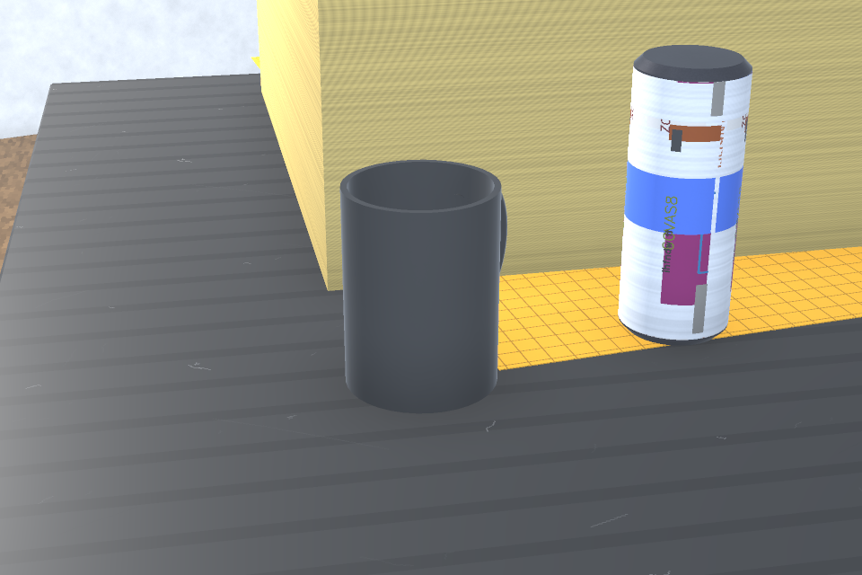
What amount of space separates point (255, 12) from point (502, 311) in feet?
9.059

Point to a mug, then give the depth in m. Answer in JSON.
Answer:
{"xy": [421, 283], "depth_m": 0.551}

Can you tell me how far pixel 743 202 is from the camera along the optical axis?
2.381 feet

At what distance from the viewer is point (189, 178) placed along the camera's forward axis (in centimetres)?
86.2

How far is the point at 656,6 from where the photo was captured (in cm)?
67.2

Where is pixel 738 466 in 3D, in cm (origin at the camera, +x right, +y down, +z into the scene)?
(12.3, 7.2, 53.6)

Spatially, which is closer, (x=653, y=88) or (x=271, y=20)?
(x=653, y=88)

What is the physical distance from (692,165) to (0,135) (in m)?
2.779

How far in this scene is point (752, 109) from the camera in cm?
70.5

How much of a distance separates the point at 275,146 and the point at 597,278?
304mm

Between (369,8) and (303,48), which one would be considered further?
(303,48)

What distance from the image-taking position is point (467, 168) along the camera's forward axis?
0.592m

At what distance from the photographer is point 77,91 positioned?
105.6 centimetres

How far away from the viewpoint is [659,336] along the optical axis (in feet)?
2.073

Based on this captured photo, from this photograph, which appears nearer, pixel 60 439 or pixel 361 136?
pixel 60 439

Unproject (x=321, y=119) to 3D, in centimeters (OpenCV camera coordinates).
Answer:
(-5.5, -8.3, 66.4)

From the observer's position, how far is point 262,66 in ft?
3.348

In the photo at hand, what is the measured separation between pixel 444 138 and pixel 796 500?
263 mm
